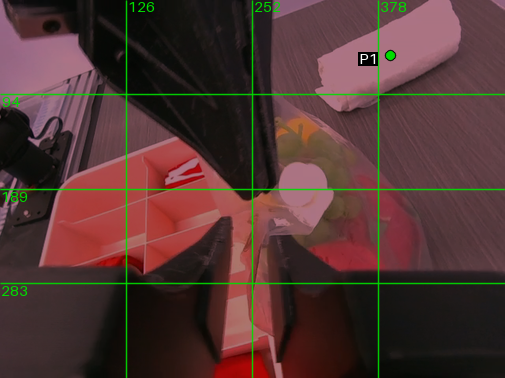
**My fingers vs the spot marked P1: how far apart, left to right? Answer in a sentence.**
My estimate is 6.9 in right.

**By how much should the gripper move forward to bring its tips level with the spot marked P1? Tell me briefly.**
11.8 in forward.

